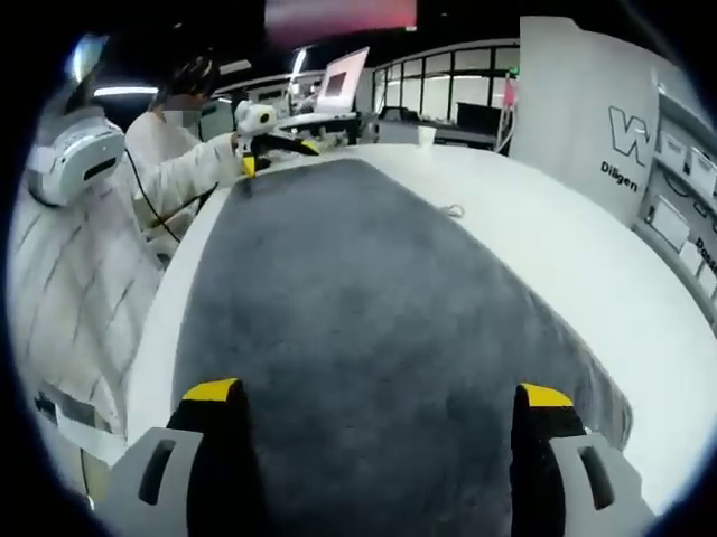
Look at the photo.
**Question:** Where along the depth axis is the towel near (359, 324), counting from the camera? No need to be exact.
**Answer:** It's 17 centimetres away.

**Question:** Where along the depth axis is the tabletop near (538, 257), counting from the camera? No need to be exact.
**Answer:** It's 25 centimetres away.

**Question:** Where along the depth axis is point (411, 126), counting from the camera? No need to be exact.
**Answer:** It's 218 centimetres away.

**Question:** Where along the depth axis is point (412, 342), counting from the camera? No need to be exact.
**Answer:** It's 16 centimetres away.

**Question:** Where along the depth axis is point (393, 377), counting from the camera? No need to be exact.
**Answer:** It's 14 centimetres away.

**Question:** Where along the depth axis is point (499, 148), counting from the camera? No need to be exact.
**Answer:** It's 216 centimetres away.

